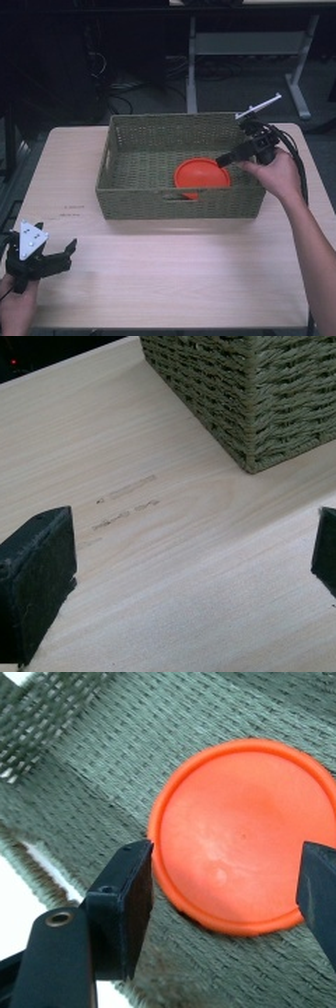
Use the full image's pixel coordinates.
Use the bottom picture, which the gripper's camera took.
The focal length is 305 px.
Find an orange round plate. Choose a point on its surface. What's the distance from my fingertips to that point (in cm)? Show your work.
Where the fingertips would meet: at (219, 863), depth: about 11.2 cm
Orange round plate: at (249, 835), depth: about 23.5 cm
Forward = object depth - fingertip depth = 23.5 - 11.2 = 12.3 cm
Right of the fingertips: about 3.3 cm
Down from the fingertips: about -1.3 cm
Total distance = sqrt(forward^2 + right^2 + down^2) = sqrt(12.3^2 + 3.3^2 + (-1.3)^2) = 12.8 cm
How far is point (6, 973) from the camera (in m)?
0.063
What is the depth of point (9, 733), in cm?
29.6
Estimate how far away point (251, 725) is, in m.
0.276
